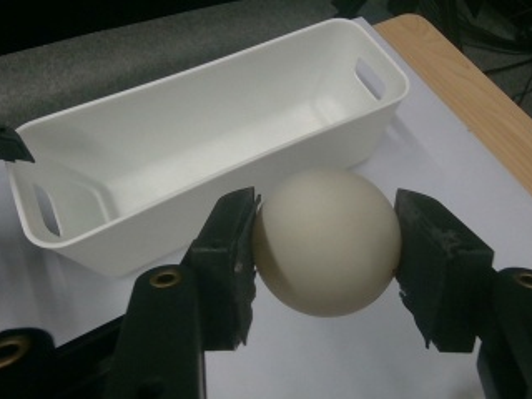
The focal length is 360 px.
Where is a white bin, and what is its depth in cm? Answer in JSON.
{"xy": [280, 110], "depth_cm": 36.3}
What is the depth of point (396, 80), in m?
0.288
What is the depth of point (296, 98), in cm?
36.2
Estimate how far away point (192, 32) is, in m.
1.413
